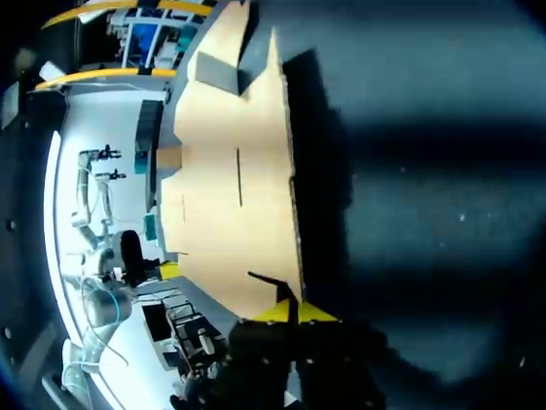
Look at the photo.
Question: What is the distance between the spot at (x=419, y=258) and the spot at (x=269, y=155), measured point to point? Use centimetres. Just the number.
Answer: 9.1

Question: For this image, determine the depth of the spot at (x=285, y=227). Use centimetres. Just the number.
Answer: 10.3

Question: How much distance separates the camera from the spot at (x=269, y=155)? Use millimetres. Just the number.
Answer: 113

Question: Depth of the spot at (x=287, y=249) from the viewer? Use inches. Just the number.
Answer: 4.0

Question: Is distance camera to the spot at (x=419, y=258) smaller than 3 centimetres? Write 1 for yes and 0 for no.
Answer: 0

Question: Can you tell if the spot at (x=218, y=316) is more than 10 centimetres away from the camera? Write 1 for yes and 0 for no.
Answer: 1

